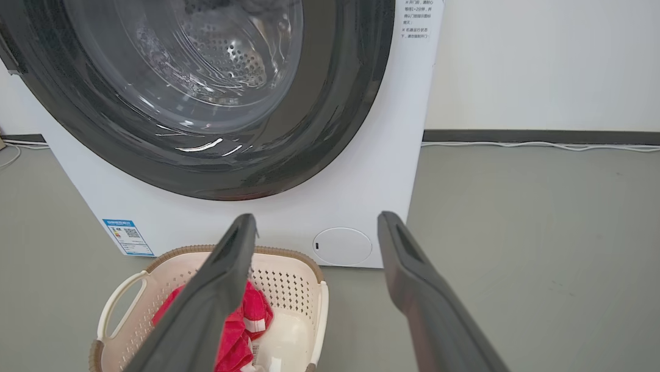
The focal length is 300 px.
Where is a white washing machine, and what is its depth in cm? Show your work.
Position in the image: (223, 68)
Edges: (31, 109), (425, 109)
Size in pixels = 425 - 31 = 394 px
Actual size ~ 61.3 cm
Distance from the camera = focal length * actual size / size in pixels = 300 * 61.3 / 394 = 46.7 cm
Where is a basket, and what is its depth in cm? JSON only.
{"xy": [285, 276], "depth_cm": 52.8}
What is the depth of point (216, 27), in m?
0.43
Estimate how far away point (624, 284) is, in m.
0.57
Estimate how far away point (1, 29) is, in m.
0.37
